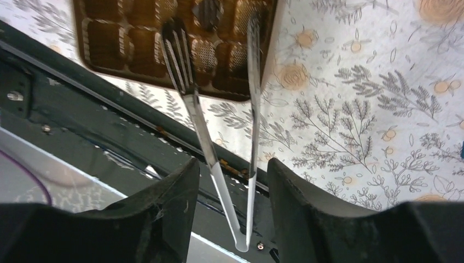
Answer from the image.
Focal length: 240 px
Prompt: Is the chocolate located at (207,10) found on the right side of the jaws from the camera's view?
a) No b) Yes
Response: a

Prompt: The chocolate located at (207,10) — how far ahead of the fingertips along the approach axis?
a) 15.1 cm b) 27.5 cm
Response: a

